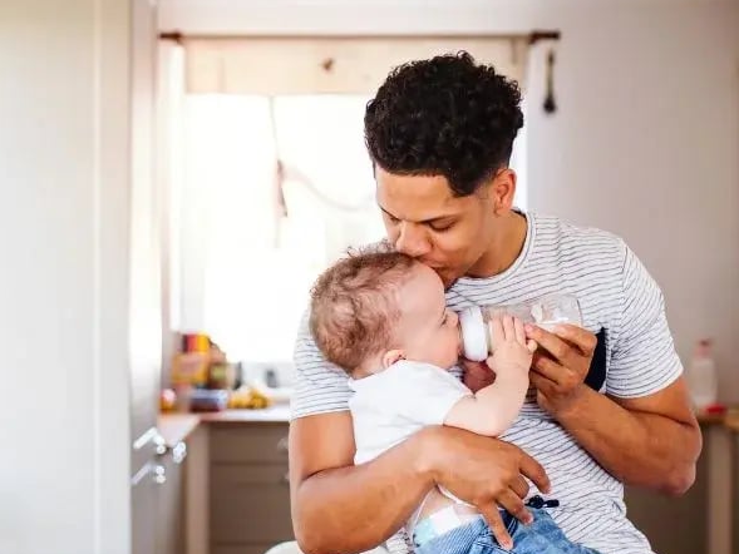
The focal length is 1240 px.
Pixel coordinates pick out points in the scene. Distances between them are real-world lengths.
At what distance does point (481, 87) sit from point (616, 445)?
0.49 m

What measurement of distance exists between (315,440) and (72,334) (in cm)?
184

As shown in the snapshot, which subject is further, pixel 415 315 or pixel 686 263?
pixel 686 263

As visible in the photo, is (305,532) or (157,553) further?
(157,553)

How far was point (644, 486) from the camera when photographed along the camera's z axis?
1.72m

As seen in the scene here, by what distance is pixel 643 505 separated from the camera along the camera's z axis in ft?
16.1

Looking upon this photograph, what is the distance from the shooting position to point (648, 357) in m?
1.69

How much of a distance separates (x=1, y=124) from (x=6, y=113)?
1.3 inches

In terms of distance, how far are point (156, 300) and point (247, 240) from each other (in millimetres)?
1461

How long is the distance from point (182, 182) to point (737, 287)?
7.72 ft

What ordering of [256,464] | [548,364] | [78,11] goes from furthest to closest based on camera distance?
[256,464]
[78,11]
[548,364]

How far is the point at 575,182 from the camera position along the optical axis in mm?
5188

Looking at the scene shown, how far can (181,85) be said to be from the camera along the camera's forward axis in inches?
203

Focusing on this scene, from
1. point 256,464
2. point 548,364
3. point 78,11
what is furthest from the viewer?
point 256,464

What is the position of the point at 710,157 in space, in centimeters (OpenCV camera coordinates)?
(140, -49, 520)

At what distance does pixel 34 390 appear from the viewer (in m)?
3.27

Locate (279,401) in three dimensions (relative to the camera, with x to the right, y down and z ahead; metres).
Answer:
(-0.38, 0.53, 5.25)

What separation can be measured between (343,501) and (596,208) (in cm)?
389

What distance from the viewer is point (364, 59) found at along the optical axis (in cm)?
511

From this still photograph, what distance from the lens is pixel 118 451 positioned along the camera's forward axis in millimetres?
3291

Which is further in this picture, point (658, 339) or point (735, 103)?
point (735, 103)

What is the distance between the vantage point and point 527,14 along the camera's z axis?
5.20 m

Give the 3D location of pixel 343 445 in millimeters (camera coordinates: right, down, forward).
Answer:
(-34, 216, 1592)
